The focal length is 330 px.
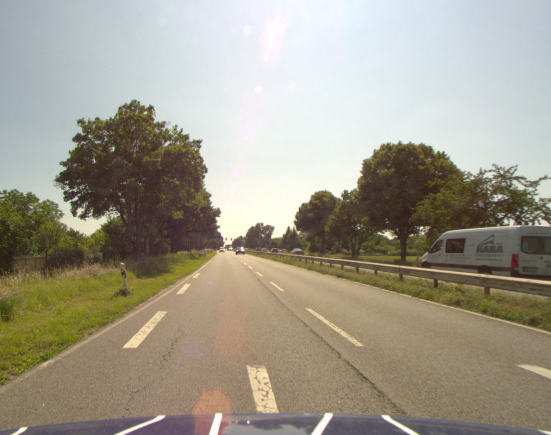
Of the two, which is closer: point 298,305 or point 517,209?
point 298,305

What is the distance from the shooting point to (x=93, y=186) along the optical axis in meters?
22.2

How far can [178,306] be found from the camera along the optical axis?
8868 millimetres

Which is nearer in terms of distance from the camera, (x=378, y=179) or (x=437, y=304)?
(x=437, y=304)

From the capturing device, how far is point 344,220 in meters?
51.2

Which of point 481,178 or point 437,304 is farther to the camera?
point 481,178

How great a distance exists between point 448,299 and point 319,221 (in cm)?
6786

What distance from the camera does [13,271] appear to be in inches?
716

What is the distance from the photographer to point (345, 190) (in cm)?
4414

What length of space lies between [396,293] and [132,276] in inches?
444

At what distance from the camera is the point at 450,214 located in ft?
101

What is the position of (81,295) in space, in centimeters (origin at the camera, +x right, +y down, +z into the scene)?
(-632, 250, 943)

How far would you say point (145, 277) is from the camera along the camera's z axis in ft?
52.8

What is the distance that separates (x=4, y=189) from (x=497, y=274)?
5832 cm

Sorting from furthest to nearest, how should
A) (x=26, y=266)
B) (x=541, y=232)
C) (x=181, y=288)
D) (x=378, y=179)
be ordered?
(x=378, y=179) > (x=26, y=266) > (x=541, y=232) > (x=181, y=288)

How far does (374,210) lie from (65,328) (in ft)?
114

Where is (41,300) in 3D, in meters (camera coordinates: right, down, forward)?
(-6.28, 2.17, 7.59)

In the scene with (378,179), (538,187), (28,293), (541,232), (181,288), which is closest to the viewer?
(28,293)

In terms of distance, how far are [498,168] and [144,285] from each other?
85.3 feet

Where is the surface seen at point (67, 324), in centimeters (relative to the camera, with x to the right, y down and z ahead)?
(-475, 240, 650)

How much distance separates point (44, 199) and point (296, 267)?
4686 centimetres

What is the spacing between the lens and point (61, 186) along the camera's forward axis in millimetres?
20419

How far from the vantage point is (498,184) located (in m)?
27.6
